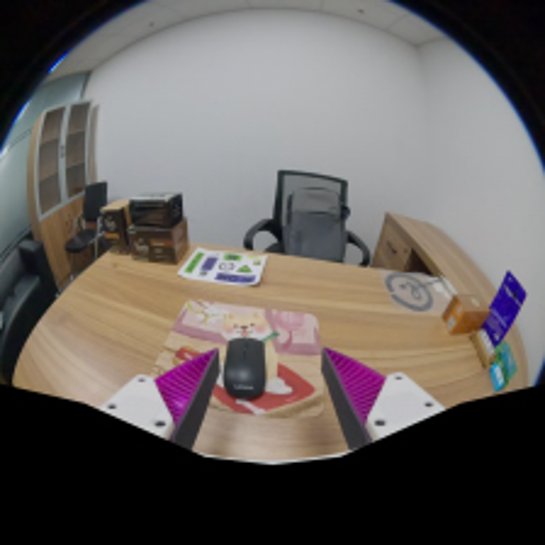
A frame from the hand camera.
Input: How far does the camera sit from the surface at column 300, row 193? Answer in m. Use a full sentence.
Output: From the lens, the surface at column 300, row 193 is about 1.091 metres away.
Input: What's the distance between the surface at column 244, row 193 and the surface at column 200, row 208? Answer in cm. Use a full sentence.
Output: The surface at column 244, row 193 and the surface at column 200, row 208 are 41.2 centimetres apart.
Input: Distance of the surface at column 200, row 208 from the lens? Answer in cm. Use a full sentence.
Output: The surface at column 200, row 208 has a depth from the camera of 170.6 centimetres.
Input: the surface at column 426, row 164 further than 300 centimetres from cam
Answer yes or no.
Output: No.
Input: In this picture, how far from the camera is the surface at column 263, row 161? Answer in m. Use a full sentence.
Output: Looking through the camera, the surface at column 263, row 161 is about 1.465 metres away.
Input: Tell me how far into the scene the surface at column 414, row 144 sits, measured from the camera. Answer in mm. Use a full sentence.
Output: The surface at column 414, row 144 sits 1182 millimetres from the camera.
